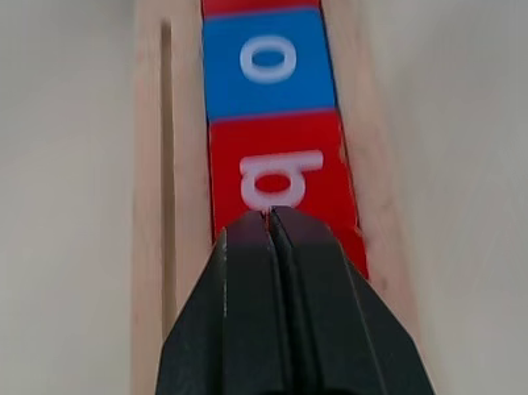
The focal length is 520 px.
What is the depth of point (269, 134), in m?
0.118
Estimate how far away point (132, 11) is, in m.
0.155
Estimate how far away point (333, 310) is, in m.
0.064
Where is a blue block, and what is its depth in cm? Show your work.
Location: (267, 65)
Opposite edges: (204, 69), (328, 56)
Apparent size = √((328 − 204)² + (69 − 56)²) = 125 px
Real size ≈ 3.1 cm
Depth = focal length × real size ÷ apparent size = 520 × 3.1 ÷ 125 = 12.9 cm
